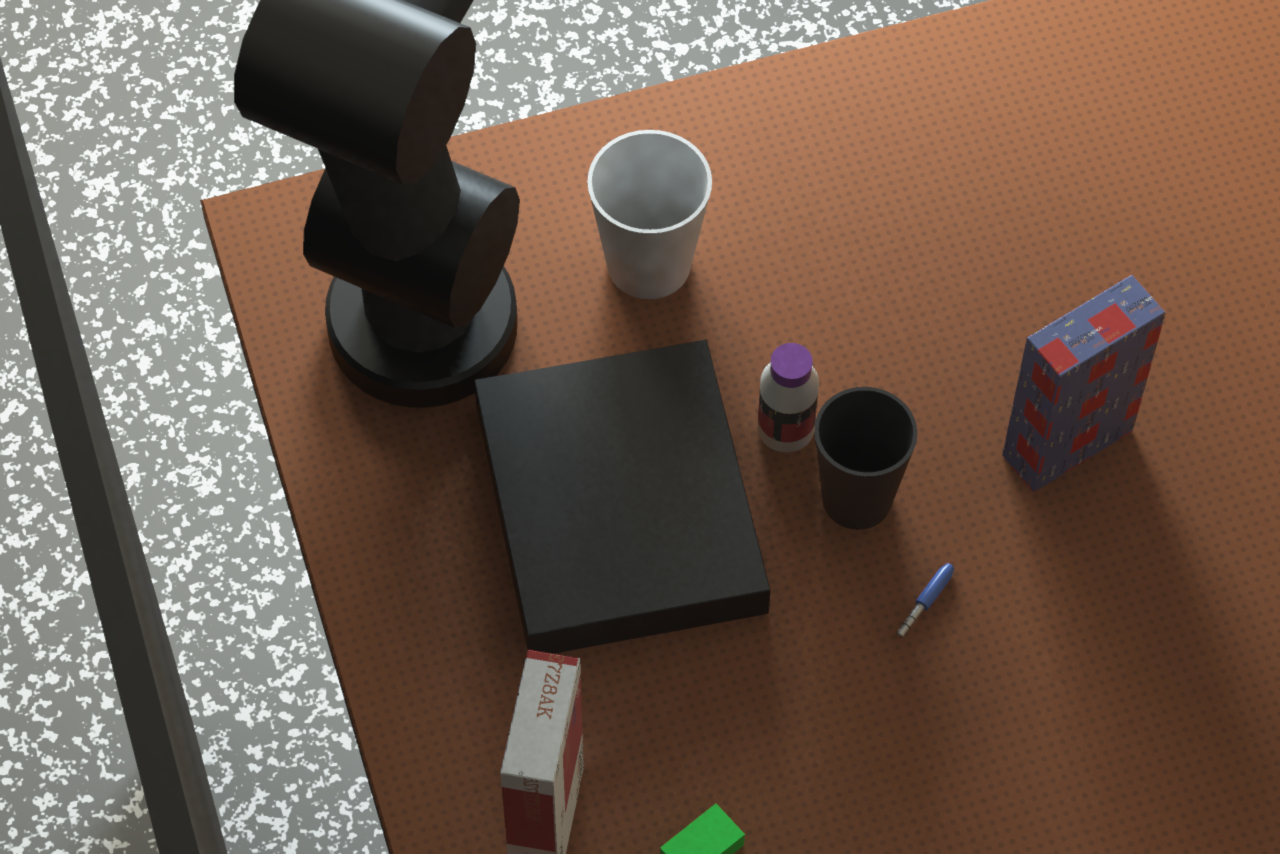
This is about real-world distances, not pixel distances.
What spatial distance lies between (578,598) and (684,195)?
33.9cm

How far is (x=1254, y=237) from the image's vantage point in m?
2.441

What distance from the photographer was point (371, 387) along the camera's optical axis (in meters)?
2.352

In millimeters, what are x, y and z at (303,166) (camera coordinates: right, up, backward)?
(-380, 294, -3581)

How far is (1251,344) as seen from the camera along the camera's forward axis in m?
2.393

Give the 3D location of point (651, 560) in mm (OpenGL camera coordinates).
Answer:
(8, -95, -2258)

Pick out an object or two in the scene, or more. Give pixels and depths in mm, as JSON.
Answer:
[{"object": "bottle", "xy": [788, 399], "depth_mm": 2284}, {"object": "box", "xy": [543, 756], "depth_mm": 2030}]

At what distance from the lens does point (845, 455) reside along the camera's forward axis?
2317 millimetres

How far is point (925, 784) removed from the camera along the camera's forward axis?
2215mm

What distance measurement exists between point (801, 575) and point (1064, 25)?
0.542 metres

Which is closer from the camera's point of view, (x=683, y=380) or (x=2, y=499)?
(x=683, y=380)

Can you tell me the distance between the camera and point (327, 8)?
78.90 inches

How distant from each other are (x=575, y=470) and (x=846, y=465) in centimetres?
20.1

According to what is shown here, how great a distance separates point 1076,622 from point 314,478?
22.25 inches

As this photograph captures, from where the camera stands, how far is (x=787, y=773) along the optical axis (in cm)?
221.9

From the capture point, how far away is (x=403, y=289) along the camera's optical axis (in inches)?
88.28

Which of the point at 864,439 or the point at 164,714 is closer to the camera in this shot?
the point at 164,714

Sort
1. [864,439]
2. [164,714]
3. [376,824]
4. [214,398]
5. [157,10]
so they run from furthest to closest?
[157,10] → [214,398] → [376,824] → [864,439] → [164,714]
